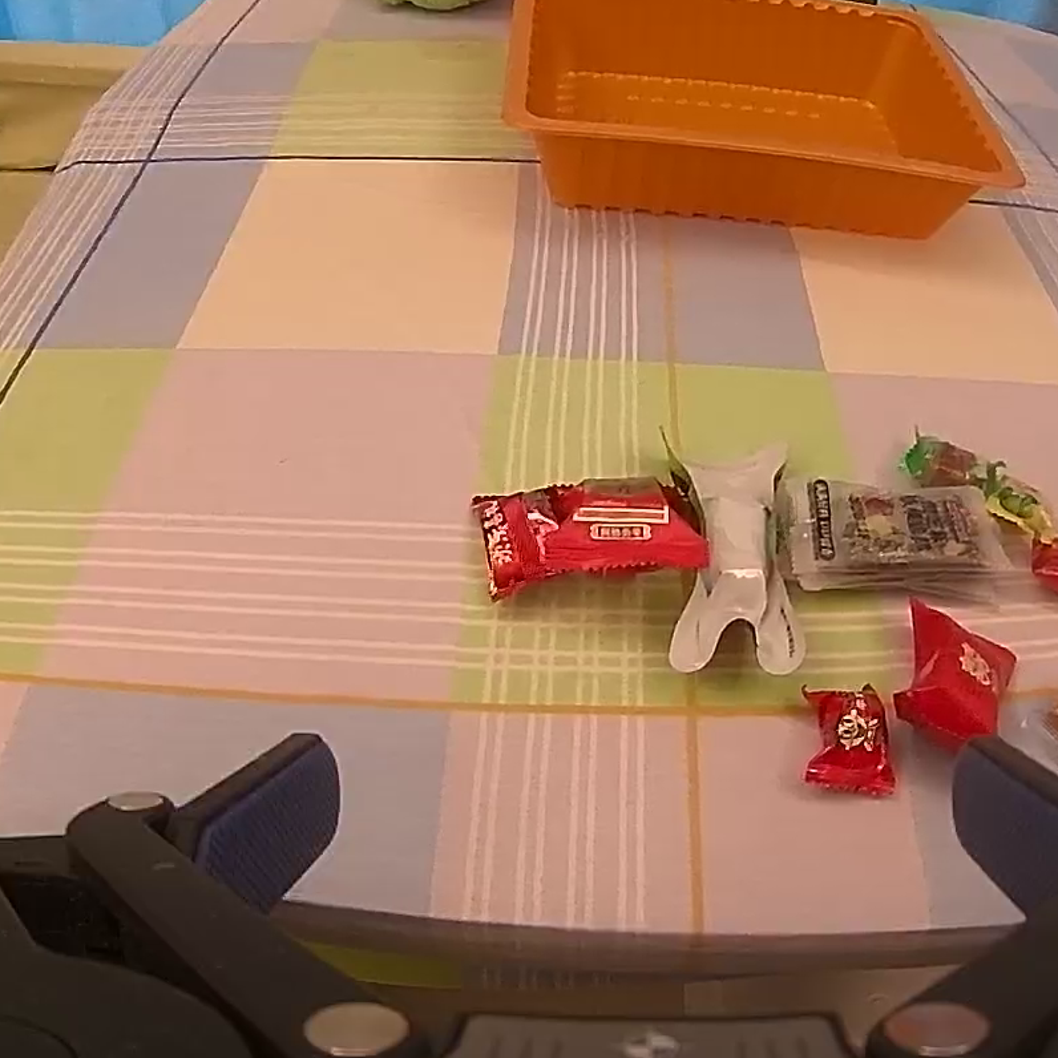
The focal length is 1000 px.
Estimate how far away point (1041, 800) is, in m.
0.11
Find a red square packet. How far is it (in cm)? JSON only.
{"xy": [954, 666], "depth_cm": 31.0}
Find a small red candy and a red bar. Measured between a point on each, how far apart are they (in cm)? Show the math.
Small red candy: at (849, 742), depth ≈ 30.1 cm
Red bar: at (588, 536), depth ≈ 32.1 cm
Offset across the image ≈ 10.5 cm
Depth offset = 32.1 − 30.1 = 2.0 cm
Straight-line distance = √(offset across the image² + depth offset²) = √(10.5² + 2.0²) = 10.7 cm
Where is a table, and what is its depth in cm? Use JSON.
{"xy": [249, 327], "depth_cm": 42.5}
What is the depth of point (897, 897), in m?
0.28
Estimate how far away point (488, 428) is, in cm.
40.1
